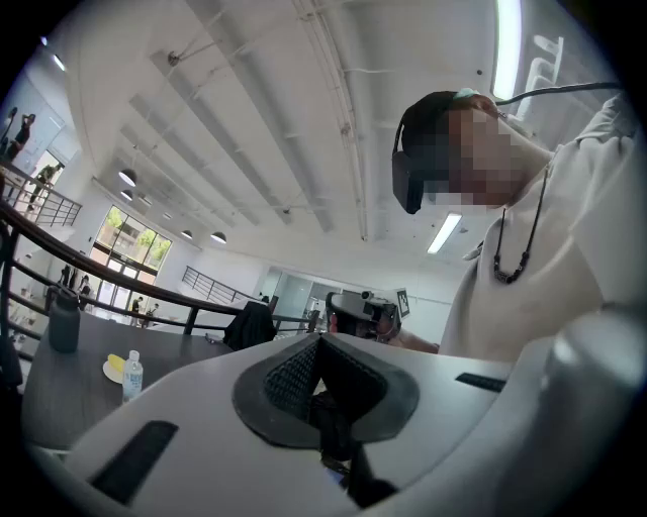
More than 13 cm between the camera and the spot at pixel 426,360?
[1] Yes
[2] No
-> 2
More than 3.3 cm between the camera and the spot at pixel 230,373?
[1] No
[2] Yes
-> 2
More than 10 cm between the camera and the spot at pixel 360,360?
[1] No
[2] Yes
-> 1
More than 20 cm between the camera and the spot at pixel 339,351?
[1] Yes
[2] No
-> 2
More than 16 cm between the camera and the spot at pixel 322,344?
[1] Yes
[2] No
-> 2
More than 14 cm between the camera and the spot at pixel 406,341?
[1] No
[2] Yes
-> 2
